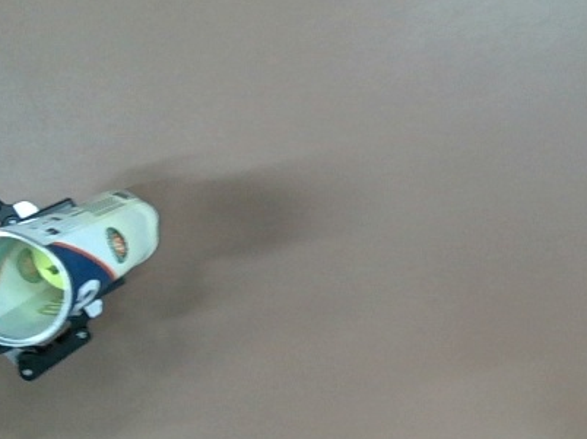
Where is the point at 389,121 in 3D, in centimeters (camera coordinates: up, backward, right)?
(9.0, -52.5, 8.9)

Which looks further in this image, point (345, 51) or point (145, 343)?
point (145, 343)

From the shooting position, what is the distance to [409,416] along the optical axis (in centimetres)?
59.2

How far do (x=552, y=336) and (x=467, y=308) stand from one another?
0.097 meters

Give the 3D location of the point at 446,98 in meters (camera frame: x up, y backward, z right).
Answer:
(0.110, -0.514, 0.140)

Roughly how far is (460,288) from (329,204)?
0.157m

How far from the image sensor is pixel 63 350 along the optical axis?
1.396 ft

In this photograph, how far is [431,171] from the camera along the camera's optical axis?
530mm

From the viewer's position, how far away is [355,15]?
50.8 centimetres

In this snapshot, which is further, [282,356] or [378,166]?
[282,356]

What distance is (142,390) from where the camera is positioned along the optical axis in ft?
2.032

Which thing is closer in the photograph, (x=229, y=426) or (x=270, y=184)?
(x=270, y=184)

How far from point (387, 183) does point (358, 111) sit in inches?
2.81

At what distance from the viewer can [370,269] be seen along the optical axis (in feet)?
1.833

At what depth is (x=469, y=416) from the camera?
1.915ft

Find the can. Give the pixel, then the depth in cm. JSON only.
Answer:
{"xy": [44, 277], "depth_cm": 39.8}

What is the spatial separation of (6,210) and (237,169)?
20.1 cm

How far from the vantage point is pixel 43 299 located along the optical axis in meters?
0.386
